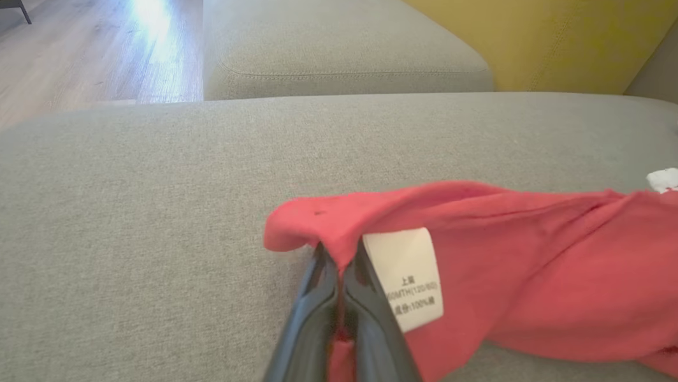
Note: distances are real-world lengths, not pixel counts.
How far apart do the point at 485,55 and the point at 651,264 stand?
2.259ft

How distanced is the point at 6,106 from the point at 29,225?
119.9 centimetres

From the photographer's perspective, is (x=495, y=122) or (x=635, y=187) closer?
(x=635, y=187)

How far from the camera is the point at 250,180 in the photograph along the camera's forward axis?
0.801 feet

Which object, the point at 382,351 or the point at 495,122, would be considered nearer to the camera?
the point at 382,351

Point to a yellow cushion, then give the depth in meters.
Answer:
[536, 27], 0.608 meters

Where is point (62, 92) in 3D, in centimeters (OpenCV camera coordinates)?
(-96.0, -34.6, 107.5)

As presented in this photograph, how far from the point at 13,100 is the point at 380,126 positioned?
1.34m

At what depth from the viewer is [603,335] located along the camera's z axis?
144 millimetres

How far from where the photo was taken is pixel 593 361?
0.485 feet

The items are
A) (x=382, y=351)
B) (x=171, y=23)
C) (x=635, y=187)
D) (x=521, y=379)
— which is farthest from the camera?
(x=171, y=23)

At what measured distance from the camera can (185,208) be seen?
218mm

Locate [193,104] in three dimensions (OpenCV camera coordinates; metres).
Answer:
(-0.159, -0.094, 0.347)

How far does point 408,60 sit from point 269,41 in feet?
0.83

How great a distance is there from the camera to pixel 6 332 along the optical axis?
148mm

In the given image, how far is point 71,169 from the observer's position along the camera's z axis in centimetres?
24.7

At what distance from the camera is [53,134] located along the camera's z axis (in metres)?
0.29

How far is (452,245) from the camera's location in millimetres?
124
